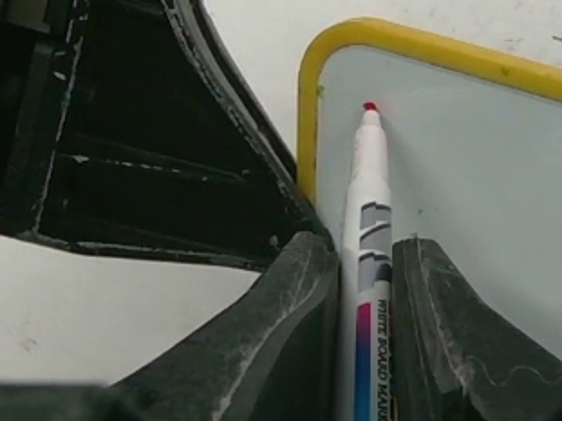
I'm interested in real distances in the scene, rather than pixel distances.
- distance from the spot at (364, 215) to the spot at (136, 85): 0.072 m
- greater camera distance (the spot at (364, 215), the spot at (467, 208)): the spot at (467, 208)
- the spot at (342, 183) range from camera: 0.208 m
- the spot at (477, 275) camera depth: 0.196 m
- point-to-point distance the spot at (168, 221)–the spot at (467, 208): 0.076 m
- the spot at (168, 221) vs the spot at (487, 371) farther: the spot at (168, 221)
